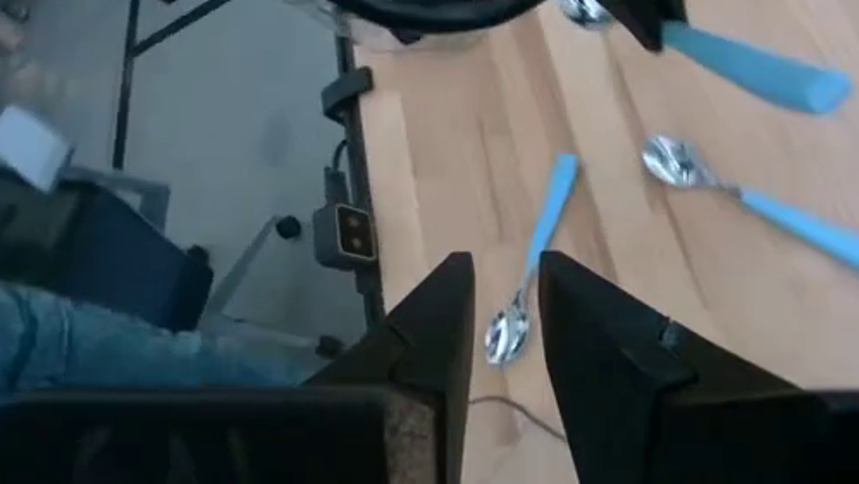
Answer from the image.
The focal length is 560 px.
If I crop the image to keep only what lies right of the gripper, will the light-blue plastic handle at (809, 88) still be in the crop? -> yes
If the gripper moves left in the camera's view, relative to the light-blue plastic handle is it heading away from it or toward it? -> away from it
